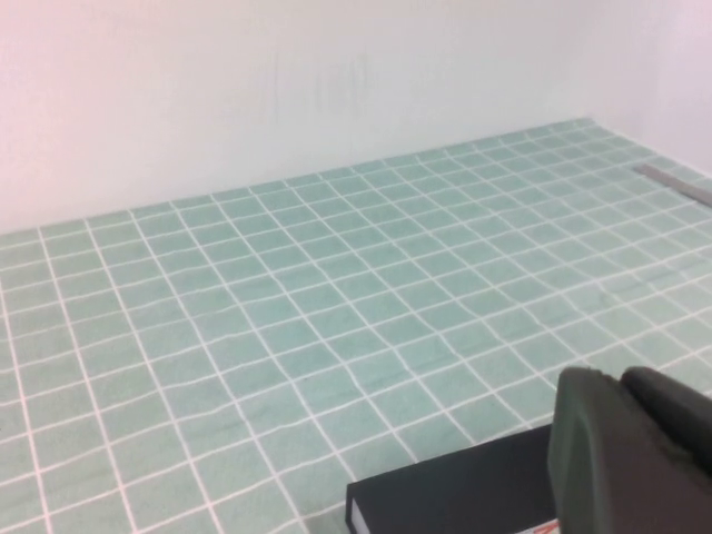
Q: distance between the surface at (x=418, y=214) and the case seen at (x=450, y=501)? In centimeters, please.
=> Around 40.3 centimeters.
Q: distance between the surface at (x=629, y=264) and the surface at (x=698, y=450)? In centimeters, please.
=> Around 62.0 centimeters.
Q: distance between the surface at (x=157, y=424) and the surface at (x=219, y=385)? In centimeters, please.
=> Around 5.5 centimeters.
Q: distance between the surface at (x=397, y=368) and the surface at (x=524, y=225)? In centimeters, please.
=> Around 26.8 centimeters.
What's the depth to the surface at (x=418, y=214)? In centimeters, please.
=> Around 73.5 centimeters.
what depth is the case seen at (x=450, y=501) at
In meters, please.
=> 0.384 meters or so.
